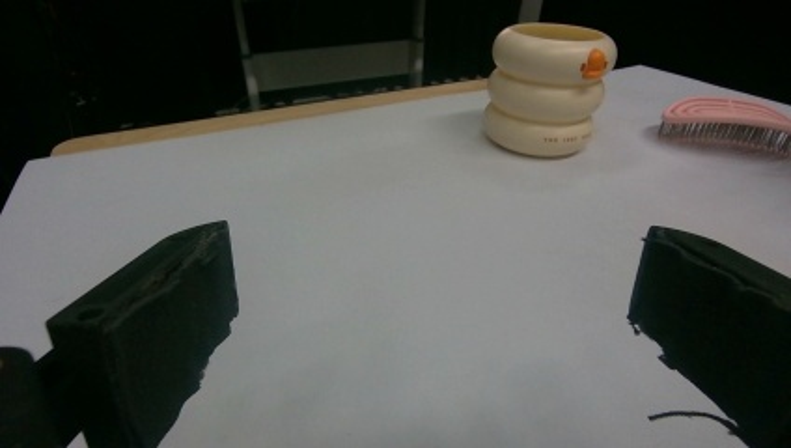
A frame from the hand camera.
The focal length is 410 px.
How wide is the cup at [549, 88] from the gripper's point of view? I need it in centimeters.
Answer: About 10.0 cm.
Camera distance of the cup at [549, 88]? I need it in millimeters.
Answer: The depth is 332 mm.
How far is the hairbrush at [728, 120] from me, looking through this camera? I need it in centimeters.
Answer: Maybe 37.6 cm.
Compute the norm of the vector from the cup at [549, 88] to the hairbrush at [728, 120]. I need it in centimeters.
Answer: Roughly 19.0 cm in a straight line.
